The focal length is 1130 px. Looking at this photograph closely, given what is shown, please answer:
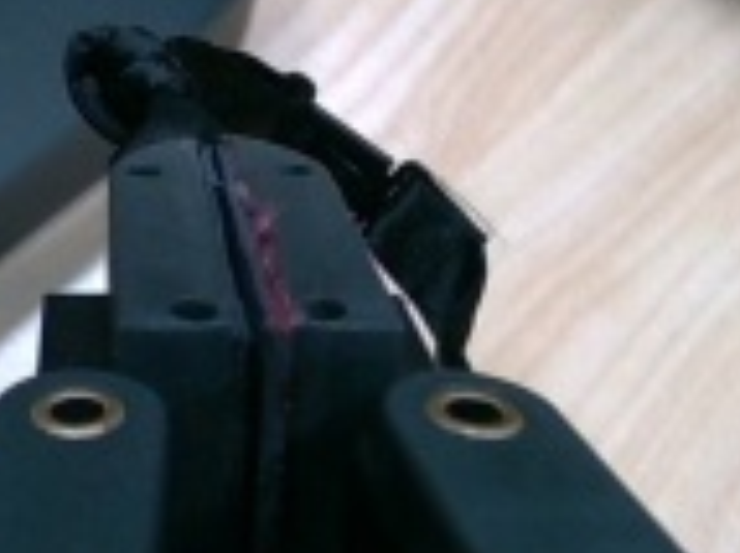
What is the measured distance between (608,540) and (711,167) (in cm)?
23.6

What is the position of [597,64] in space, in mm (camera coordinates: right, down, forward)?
(55, -54, 299)

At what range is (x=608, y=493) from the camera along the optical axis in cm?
7.0

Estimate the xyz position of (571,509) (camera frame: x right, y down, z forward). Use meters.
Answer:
(0.010, 0.013, 0.068)

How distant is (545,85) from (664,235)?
1.84 inches

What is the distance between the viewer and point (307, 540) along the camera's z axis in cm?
8.5

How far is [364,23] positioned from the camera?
28.6cm

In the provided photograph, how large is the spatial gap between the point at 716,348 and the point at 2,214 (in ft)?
0.494

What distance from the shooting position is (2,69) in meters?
0.246

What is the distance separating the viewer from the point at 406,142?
10.54 inches

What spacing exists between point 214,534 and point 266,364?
0.013 meters

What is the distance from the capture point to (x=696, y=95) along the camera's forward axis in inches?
11.86

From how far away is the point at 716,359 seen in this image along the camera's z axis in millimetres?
257

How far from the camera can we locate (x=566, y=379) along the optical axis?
0.244m

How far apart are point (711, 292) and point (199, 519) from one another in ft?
0.667

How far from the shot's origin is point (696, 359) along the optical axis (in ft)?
0.840

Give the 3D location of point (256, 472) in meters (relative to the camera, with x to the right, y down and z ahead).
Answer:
(-0.008, 0.014, 0.083)
